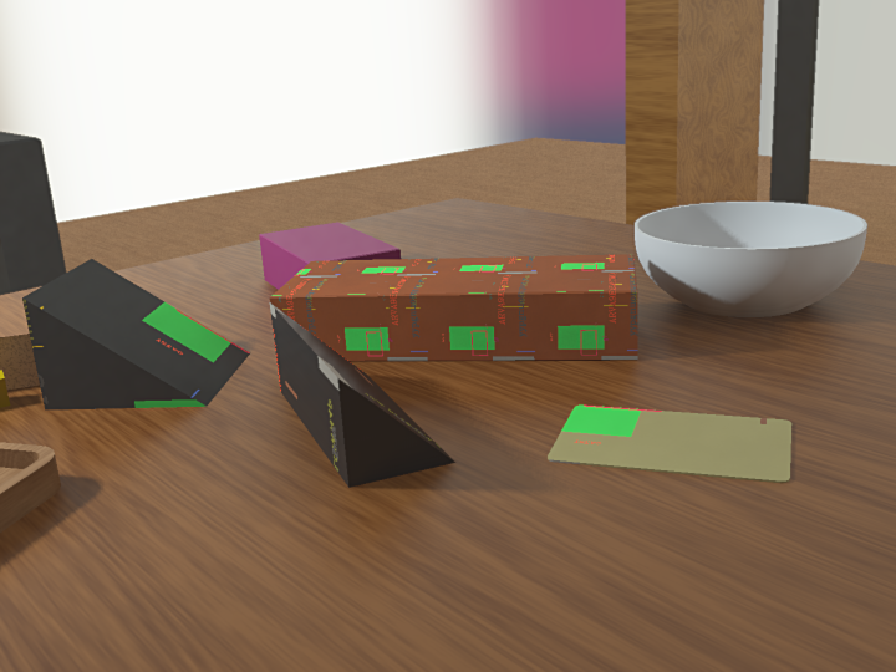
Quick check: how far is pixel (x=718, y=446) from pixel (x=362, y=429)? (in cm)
13.3
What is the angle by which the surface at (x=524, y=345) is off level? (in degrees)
90
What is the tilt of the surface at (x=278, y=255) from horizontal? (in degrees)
90
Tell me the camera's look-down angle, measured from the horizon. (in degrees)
18
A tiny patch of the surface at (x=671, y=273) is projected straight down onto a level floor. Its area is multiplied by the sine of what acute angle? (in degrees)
19
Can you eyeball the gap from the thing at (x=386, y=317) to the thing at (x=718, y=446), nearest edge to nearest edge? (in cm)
5.6
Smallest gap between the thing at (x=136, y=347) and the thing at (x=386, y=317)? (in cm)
1.8
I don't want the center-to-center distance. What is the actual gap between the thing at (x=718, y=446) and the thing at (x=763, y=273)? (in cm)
11.2
